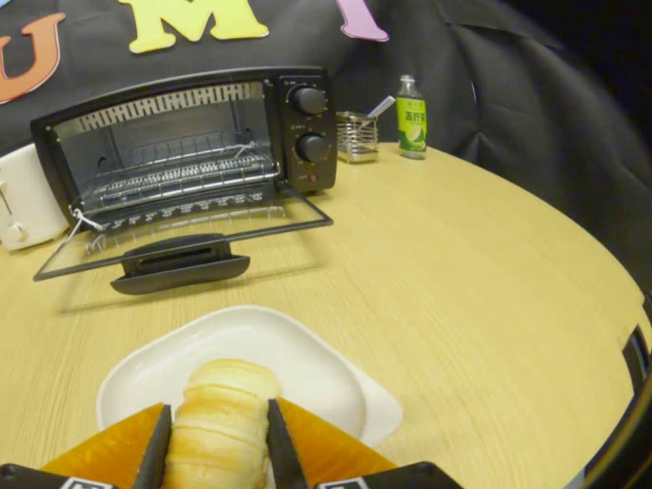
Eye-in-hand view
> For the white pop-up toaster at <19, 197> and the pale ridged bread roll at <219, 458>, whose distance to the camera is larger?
The white pop-up toaster is the more distant one.
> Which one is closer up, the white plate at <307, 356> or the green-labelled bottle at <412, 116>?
The white plate is nearer the lens.
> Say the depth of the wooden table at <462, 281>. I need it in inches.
Maybe 9.9 in.
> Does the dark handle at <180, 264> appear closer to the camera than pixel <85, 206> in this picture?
yes
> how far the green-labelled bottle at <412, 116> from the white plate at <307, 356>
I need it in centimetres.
About 54.5 cm, straight-line.
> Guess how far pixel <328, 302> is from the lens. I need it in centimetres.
It's roughly 22.2 cm from the lens.
